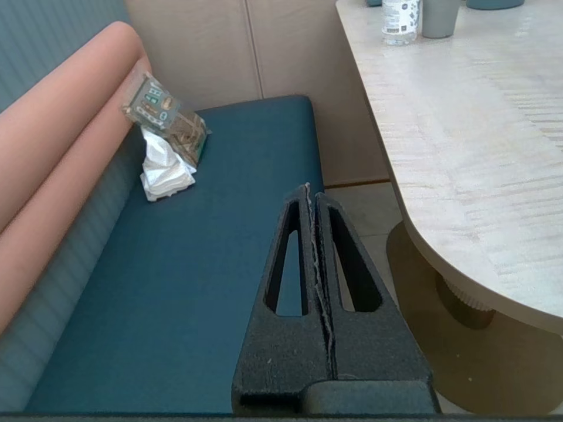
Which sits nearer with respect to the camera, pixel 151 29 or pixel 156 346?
pixel 156 346

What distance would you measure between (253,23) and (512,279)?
3.940 ft

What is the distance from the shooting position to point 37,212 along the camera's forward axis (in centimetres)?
63.7

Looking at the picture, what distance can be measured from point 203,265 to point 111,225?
0.296m

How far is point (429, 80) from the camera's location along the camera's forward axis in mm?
640

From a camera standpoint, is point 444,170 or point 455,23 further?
point 455,23

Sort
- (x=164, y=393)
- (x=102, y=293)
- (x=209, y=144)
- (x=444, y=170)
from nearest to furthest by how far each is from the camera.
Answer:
(x=444, y=170)
(x=164, y=393)
(x=102, y=293)
(x=209, y=144)

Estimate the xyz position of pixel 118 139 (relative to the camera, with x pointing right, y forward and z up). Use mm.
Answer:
(-391, 910, 172)

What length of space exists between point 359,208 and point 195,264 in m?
0.922

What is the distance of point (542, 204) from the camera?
38.2 centimetres

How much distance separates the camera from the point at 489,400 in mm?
887

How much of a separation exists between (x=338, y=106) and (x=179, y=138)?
0.684 metres

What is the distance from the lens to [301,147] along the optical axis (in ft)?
3.557

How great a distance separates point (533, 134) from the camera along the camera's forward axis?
1.574 ft

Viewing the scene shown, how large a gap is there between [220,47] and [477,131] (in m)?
1.044

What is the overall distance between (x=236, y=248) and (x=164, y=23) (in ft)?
2.876

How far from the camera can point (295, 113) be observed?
1256 millimetres

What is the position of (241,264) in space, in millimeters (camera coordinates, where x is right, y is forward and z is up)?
(-80, 767, -108)

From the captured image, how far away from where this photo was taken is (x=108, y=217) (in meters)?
0.906

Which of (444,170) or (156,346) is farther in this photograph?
(156,346)

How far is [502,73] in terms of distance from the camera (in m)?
0.623

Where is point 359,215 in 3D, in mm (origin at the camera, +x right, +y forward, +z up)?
(308, 1518, -20)

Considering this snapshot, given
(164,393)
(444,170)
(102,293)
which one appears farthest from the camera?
(102,293)
